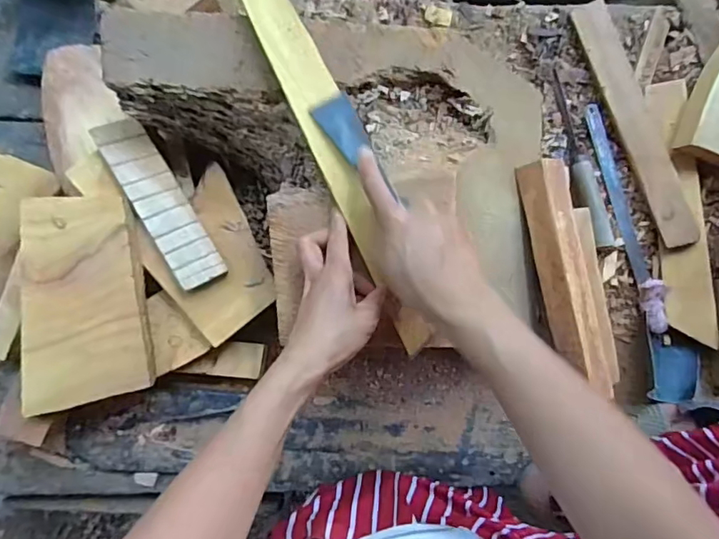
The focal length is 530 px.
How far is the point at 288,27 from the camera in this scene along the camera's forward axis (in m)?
0.501

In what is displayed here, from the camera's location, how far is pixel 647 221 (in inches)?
25.40

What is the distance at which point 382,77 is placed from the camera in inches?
20.68

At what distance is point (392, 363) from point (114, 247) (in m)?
0.339

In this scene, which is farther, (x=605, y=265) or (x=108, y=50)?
(x=605, y=265)

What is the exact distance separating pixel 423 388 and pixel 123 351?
342 mm

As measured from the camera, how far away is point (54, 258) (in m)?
0.581

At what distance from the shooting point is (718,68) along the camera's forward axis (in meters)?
0.591

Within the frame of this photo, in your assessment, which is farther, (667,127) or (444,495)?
(667,127)

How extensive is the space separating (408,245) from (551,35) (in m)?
0.452

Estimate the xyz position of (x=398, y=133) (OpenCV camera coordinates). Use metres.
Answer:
(0.041, -0.137, 0.533)

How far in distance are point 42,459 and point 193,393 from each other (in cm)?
18.9

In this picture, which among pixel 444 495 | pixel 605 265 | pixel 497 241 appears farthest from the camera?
pixel 605 265

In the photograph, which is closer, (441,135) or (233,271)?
(441,135)

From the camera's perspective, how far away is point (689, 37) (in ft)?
2.165

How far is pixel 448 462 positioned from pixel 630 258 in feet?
1.160

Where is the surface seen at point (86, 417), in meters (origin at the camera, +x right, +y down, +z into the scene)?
(-0.310, 0.171, 0.655)

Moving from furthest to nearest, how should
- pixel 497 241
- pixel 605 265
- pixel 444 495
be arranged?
pixel 605 265 → pixel 497 241 → pixel 444 495

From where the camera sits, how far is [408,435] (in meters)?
0.665

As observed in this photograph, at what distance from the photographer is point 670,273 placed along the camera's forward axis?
0.635m

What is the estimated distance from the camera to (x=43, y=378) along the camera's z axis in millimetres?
583

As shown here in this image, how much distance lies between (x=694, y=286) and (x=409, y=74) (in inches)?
17.49

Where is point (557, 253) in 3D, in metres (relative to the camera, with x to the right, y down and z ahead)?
(0.228, -0.019, 0.584)
